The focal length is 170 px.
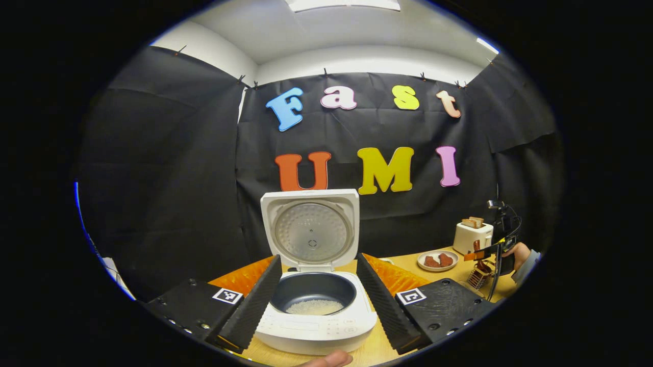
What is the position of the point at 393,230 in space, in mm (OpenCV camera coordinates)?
(387, 289, 845)

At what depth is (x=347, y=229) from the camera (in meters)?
0.38

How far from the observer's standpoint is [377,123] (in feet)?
2.79

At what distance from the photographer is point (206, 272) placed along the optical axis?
22.59 inches

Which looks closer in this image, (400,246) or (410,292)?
(410,292)

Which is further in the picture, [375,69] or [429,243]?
[375,69]

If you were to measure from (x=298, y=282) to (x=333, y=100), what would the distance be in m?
1.05

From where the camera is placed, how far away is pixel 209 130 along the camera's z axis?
26.94 inches

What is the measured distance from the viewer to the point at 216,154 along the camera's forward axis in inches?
29.48

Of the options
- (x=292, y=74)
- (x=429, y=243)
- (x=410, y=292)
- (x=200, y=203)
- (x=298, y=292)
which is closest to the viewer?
(x=410, y=292)

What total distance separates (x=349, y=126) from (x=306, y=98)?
371 millimetres

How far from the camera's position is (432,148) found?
81.2 cm

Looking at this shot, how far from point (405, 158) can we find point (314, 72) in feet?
3.38

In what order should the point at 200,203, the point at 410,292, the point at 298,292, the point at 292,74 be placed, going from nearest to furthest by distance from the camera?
the point at 410,292
the point at 298,292
the point at 200,203
the point at 292,74

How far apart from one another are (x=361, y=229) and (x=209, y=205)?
84.7cm

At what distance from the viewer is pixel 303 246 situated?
1.295ft

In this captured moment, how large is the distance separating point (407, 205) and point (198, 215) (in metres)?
1.12

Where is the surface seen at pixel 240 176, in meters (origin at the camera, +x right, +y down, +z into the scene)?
(-0.515, -0.065, 0.889)

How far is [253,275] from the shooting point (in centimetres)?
9.8

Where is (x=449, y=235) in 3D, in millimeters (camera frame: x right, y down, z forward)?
(805, 362, 785)

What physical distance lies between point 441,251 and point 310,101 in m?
1.21

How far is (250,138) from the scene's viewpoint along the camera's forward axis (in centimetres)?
91.2

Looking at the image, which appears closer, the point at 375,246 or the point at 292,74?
the point at 375,246
